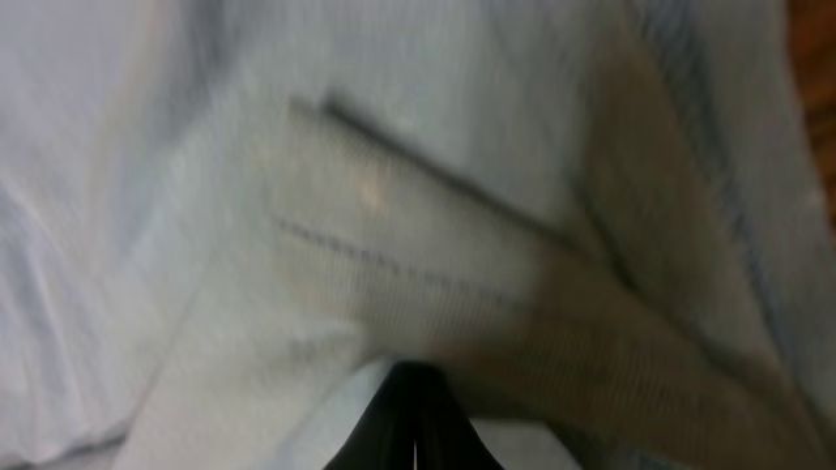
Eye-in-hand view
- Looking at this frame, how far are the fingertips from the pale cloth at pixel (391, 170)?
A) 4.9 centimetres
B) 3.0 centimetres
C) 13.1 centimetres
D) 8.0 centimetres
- A
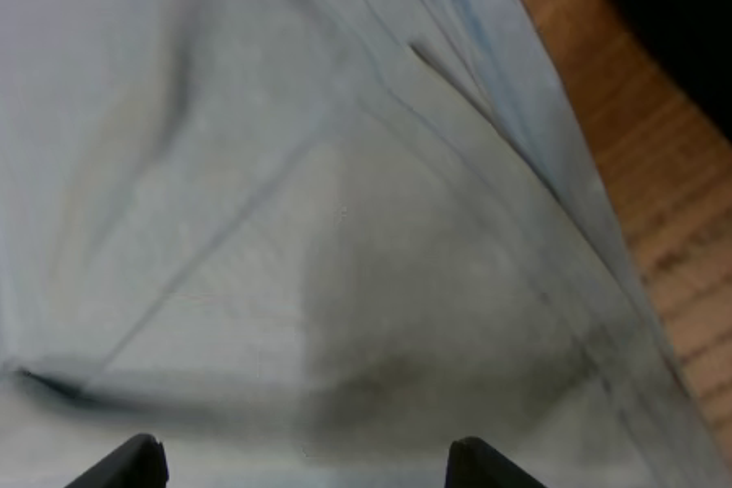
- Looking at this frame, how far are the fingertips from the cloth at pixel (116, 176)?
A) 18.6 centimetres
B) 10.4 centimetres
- B
